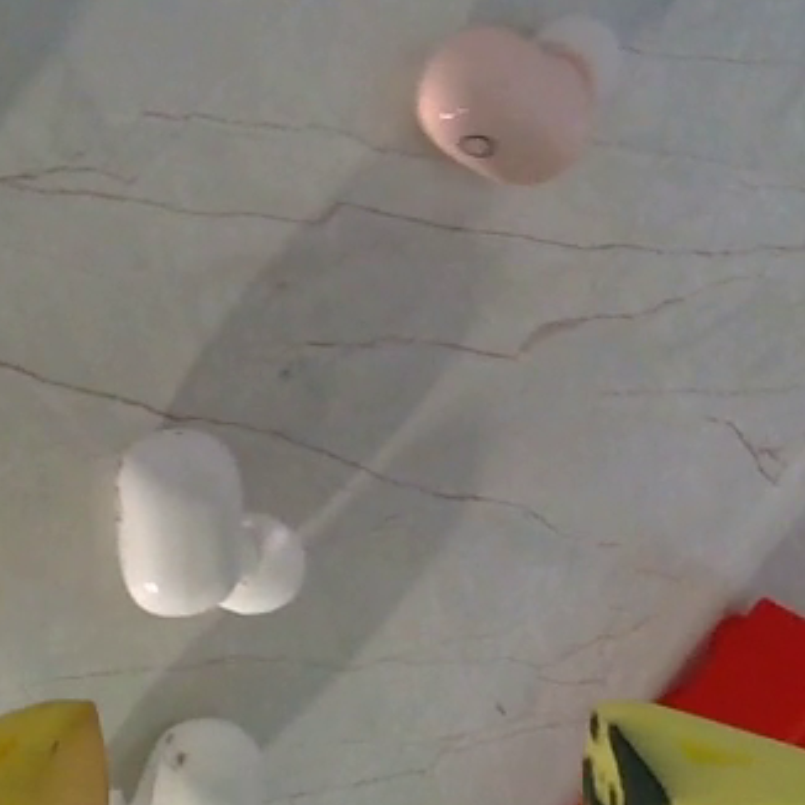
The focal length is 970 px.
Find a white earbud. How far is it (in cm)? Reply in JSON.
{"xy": [196, 554], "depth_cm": 10.9}
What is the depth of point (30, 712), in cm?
8.6
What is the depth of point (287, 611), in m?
0.129
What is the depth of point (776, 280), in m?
0.151
